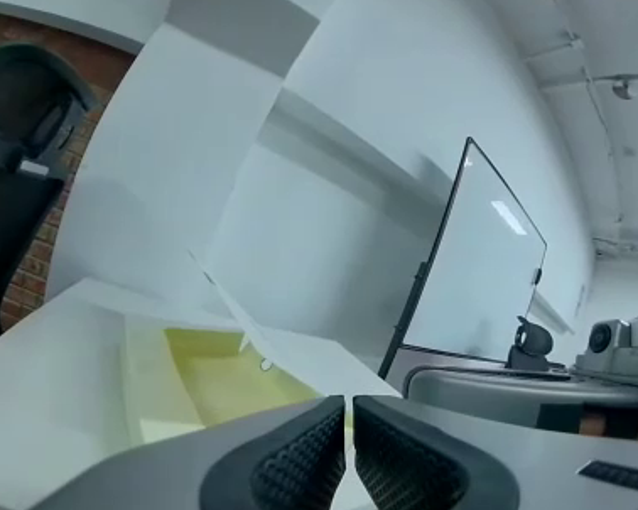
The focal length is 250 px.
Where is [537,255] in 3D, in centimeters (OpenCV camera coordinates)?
(141.7, -1.4, 132.1)

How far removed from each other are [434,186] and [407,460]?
1138mm

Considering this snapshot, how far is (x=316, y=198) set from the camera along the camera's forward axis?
0.969 meters

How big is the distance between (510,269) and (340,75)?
4.082ft

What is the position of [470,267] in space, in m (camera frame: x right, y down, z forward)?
(0.642, 0.048, 0.974)

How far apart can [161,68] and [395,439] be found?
0.860m

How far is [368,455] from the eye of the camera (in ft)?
0.271

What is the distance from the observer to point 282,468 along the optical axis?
0.199 feet

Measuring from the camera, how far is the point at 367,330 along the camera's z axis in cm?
115.4

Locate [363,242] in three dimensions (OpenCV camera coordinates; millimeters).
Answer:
(192, -56, 1085)

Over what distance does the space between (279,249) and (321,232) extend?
0.180 metres

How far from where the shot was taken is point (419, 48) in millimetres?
917

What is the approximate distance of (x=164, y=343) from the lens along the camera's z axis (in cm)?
31.9

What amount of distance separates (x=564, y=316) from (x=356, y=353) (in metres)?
3.345

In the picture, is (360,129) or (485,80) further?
(485,80)

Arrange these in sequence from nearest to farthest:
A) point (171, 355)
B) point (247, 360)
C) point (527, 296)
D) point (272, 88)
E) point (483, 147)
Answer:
point (171, 355) < point (247, 360) < point (272, 88) < point (483, 147) < point (527, 296)

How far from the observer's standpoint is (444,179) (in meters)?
1.058

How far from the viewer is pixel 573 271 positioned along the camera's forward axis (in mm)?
2374

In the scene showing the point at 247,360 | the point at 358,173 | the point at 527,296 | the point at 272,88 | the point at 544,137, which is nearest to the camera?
the point at 247,360

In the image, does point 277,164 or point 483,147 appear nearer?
point 277,164

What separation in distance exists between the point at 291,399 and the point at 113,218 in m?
0.600

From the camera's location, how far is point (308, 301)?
1008 millimetres

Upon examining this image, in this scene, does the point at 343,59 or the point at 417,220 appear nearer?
the point at 343,59
